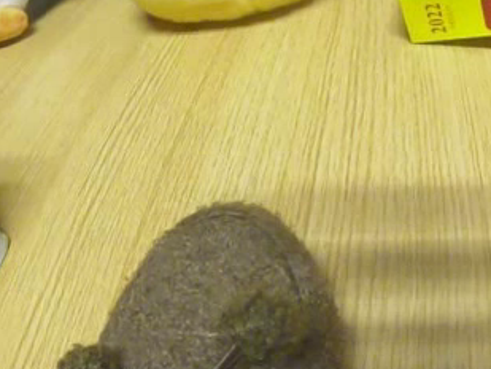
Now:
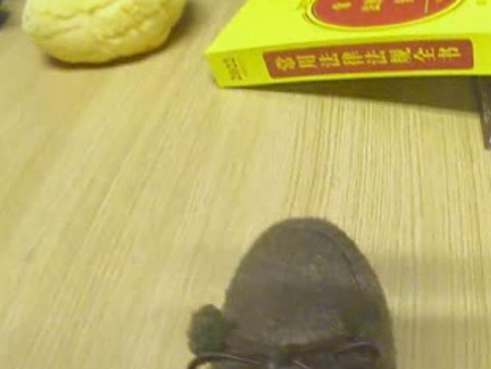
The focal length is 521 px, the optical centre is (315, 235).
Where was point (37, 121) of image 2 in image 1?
[159, 99]
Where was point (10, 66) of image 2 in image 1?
[97, 35]
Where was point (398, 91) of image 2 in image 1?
out of view
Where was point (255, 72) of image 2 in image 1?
[466, 22]
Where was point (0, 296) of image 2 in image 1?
hidden
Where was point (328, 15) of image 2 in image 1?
out of view
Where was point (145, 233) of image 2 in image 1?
[401, 241]
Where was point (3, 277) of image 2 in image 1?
hidden
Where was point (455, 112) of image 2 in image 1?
out of view
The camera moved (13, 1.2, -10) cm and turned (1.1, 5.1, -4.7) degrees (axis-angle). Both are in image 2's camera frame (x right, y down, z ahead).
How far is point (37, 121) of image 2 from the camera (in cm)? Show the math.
In image 1: (159, 99)
Lens distortion: too large to triangulate
Depth ≈ 41.0 cm
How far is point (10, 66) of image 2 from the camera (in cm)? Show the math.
In image 1: (97, 35)
Lens distortion: too large to triangulate
Depth ≈ 47.4 cm
